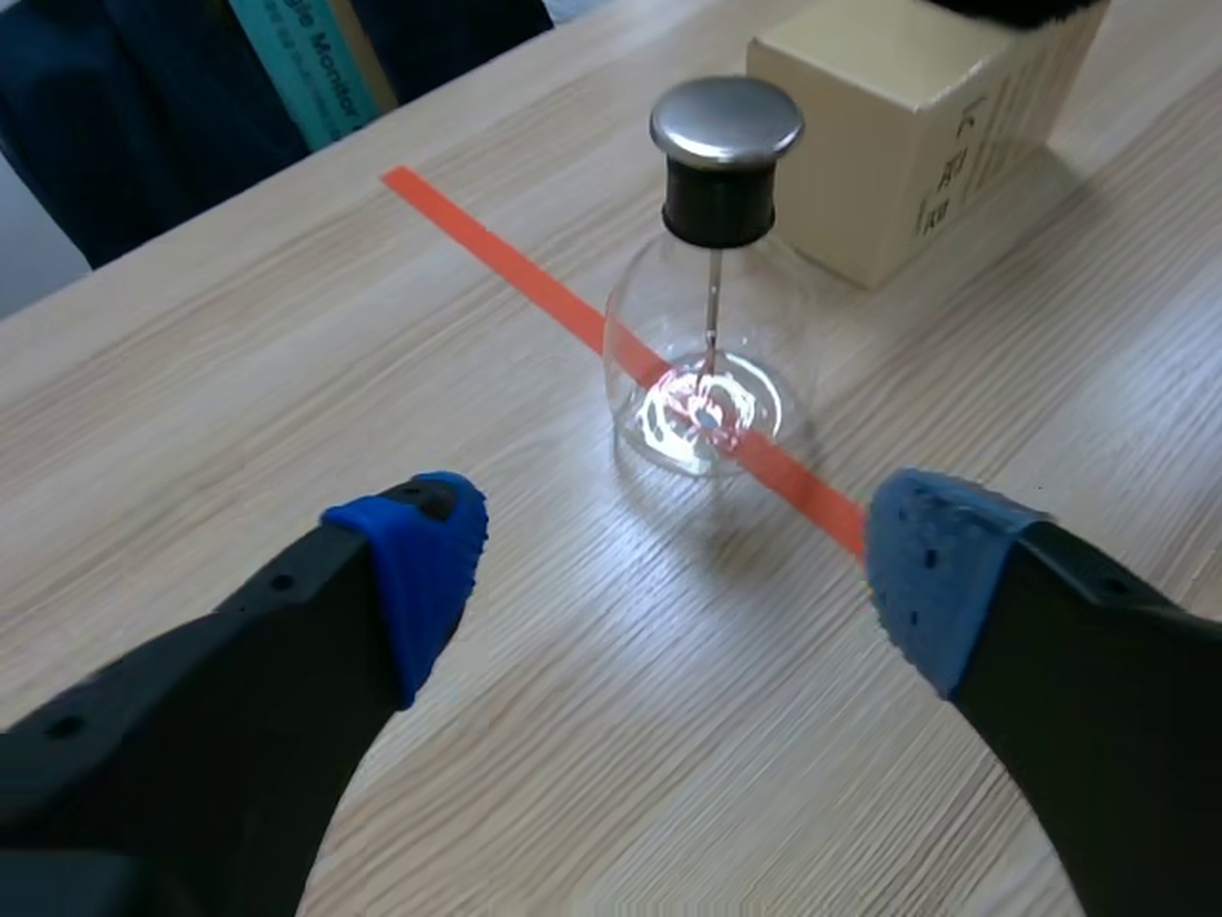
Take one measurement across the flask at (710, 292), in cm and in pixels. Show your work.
True size ≈ 16.0 cm
Endpoints: (710, 77), (710, 474)
Size in the image = 474 − 77 = 397 px
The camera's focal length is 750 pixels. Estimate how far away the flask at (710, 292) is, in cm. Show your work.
Distance from the camera = focal length × true size ÷ size in the image = 750 × 16.0 ÷ 397 = 30.2 cm
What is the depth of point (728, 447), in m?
0.33
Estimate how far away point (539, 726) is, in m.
0.29
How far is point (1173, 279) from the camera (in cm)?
38.2
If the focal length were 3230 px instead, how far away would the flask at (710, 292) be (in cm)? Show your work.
Distance from the camera = focal length × true size ÷ size in the image = 3230 × 16.0 ÷ 397 = 130.2 cm
